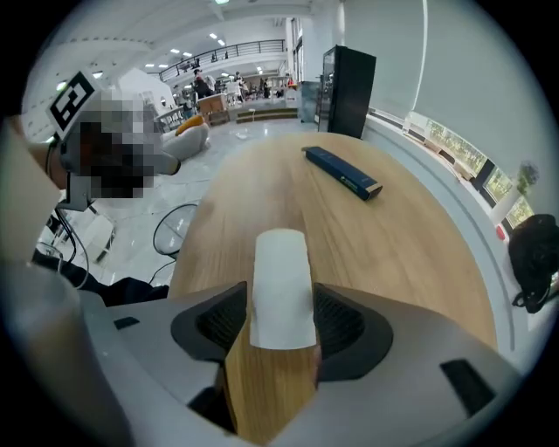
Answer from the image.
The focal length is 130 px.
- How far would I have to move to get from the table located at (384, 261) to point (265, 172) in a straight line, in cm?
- around 24.2 centimetres
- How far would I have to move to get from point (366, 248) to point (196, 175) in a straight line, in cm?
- around 146.1 centimetres
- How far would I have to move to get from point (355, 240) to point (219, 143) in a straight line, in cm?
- around 216.6 centimetres
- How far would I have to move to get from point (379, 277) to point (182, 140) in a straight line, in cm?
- around 197.7 centimetres
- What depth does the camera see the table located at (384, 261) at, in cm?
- around 12.6 centimetres
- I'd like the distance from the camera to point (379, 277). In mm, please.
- around 116 millimetres
